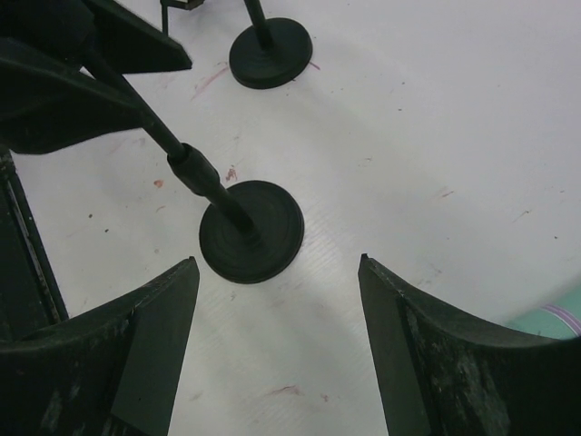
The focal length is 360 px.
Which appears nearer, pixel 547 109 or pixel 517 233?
pixel 517 233

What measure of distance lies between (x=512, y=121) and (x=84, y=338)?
0.41 metres

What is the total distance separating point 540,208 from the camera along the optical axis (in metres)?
0.32

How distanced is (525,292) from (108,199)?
449 mm

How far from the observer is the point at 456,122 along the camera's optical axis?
36.8 cm

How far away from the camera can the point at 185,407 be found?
318mm

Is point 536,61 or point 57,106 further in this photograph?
point 536,61

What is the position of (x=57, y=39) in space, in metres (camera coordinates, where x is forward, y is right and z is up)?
(0.176, -0.118, 0.090)

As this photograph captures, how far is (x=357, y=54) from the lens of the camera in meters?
0.43

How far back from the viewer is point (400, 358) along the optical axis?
0.09 m

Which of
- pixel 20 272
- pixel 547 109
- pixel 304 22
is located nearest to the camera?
pixel 547 109

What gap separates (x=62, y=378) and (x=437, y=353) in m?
0.07

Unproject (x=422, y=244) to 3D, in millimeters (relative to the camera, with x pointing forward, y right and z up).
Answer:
(327, 119, -23)

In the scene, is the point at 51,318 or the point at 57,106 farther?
the point at 51,318

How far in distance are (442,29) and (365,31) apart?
91 millimetres

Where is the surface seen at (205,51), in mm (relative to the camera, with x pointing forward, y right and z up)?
(497, -123, 237)

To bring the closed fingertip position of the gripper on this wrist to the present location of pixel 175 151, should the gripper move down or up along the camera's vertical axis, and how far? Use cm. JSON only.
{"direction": "up", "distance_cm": 6.3}

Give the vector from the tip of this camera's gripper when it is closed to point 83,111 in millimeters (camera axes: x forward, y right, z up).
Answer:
(16, -92, 70)

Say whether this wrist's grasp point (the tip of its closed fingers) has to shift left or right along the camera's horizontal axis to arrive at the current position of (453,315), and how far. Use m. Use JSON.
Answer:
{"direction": "right", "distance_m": 0.045}

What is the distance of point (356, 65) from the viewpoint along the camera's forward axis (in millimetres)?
427

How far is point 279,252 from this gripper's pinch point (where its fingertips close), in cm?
19.6

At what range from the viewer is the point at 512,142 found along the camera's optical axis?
13.62 inches

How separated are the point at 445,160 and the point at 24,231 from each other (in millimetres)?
506

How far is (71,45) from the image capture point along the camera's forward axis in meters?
0.18

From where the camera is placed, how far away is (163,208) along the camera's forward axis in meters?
0.41

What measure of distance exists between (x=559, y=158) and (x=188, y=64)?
0.34m

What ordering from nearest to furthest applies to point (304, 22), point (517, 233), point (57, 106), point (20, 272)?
1. point (57, 106)
2. point (517, 233)
3. point (20, 272)
4. point (304, 22)
